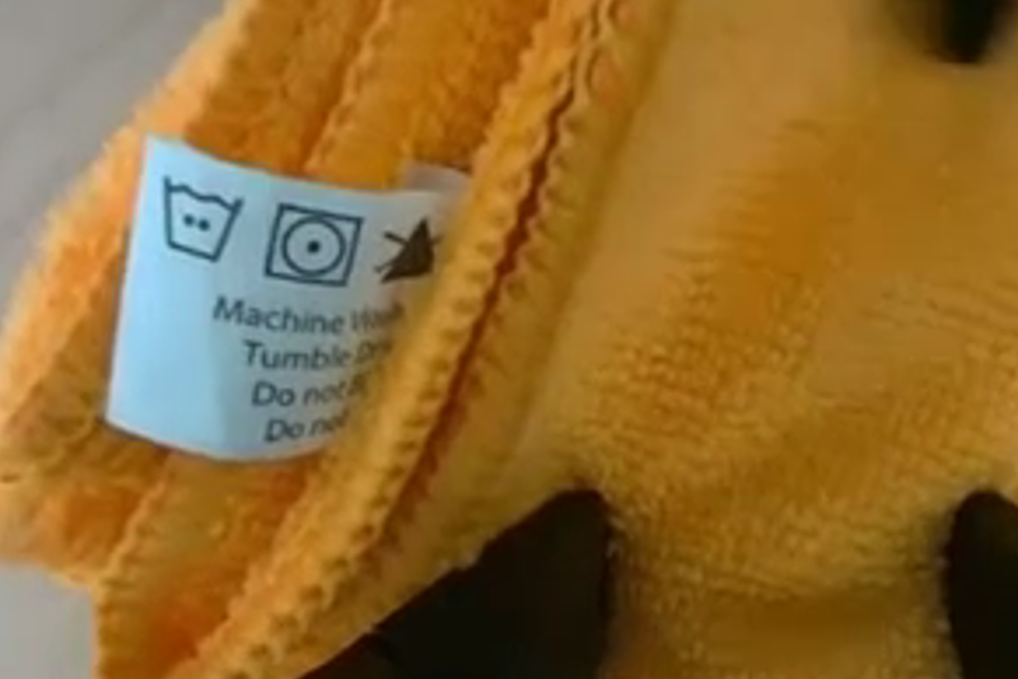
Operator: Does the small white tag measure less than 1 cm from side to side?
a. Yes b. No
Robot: b.
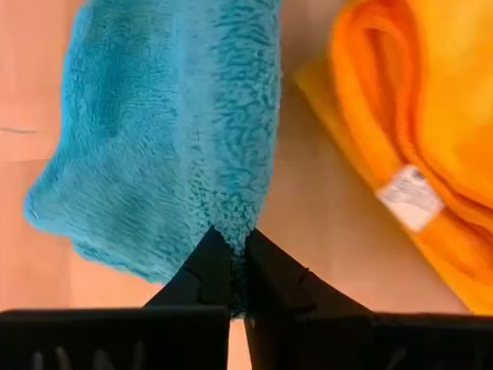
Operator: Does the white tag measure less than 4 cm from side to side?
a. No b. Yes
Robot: b.
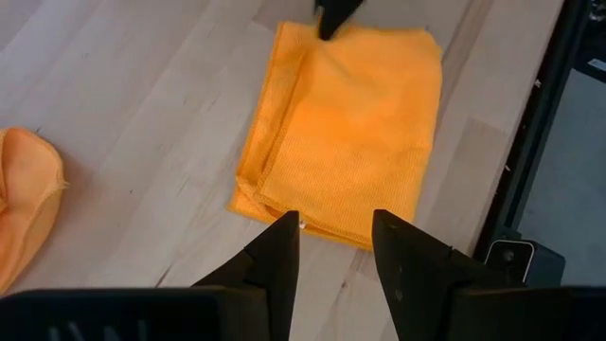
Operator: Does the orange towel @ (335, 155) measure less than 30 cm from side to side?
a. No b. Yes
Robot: b.
